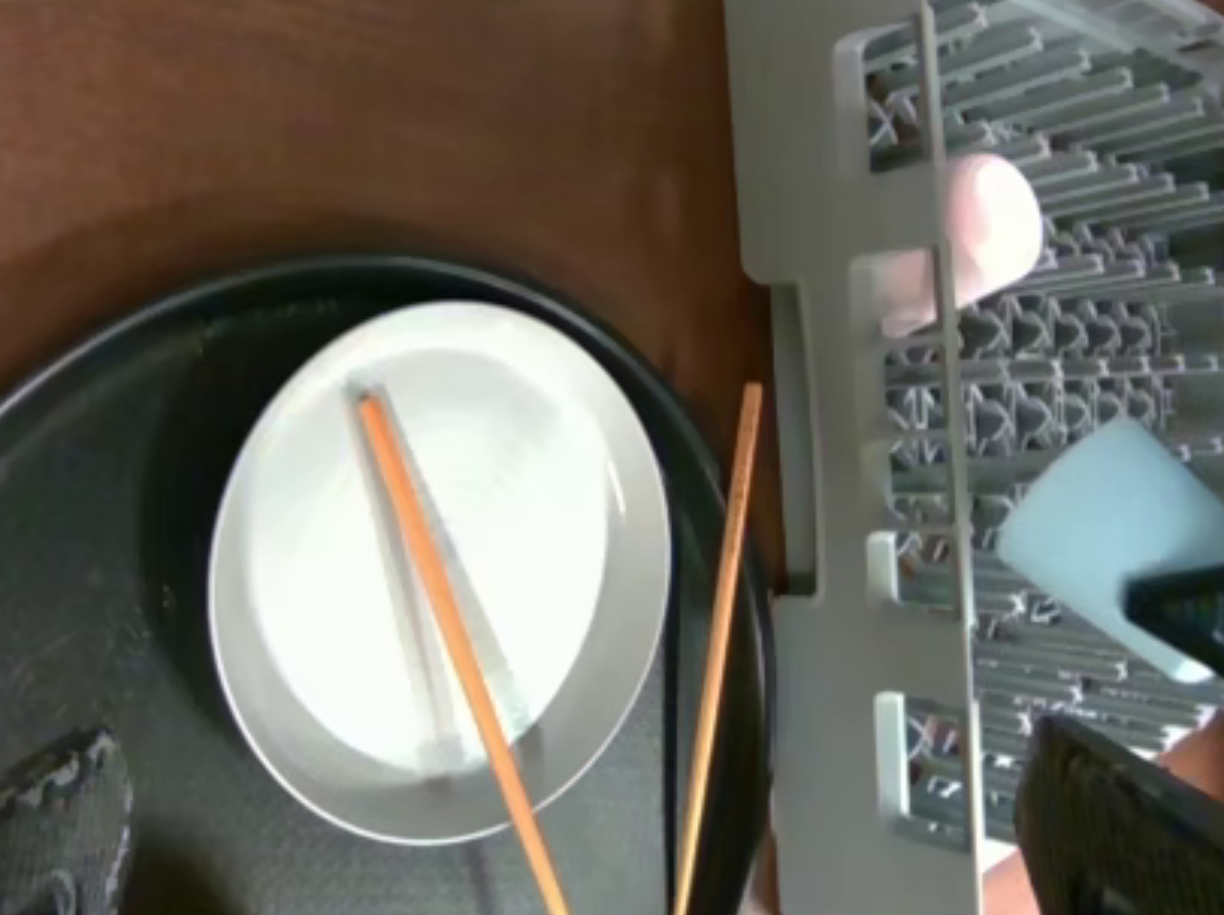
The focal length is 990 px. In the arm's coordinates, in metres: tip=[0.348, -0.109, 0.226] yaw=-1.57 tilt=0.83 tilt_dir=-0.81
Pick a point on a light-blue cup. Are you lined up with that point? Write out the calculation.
Light-blue cup: pixel (1113, 520)
Where the gripper would land, going straight down: (67, 591)
Error right in the image ≈ 0.318 m
Error up in the image ≈ 0.022 m
Image right, in the arm's axes = (cos(yaw), sin(yaw)) = (cos(-1.57), sin(-1.57)) = (0.001, -1.000)
Image up, in the arm's axes = (-sin(yaw), cos(yaw)) = (1.000, 0.001)
Move = error right × image right + error up × image up = 0.318 × (0.001, -1.000) + 0.022 × (1.000, 0.001) = (0.022, -0.318) m
Target = tip + move = (0.348, -0.109) + (0.022, -0.318) = (0.370, -0.427) m
Distance to move = √(0.022² + (-0.318)²) = 0.319 m
Lined up (within 0.02 m)? 0.319 ≥ 0.02, so no
